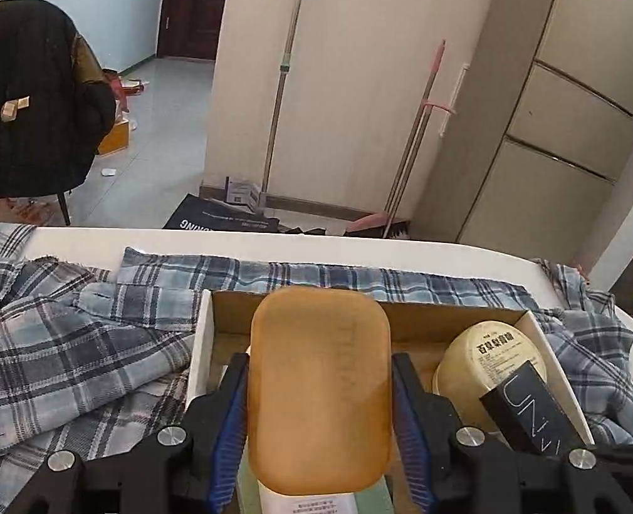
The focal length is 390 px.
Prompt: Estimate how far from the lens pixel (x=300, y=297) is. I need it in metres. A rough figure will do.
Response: 0.11

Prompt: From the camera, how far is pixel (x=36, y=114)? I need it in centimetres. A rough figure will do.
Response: 88

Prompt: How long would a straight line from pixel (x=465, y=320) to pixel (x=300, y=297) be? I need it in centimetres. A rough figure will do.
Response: 20

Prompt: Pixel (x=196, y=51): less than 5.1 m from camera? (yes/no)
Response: Yes

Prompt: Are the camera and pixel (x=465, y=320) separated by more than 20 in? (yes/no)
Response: No

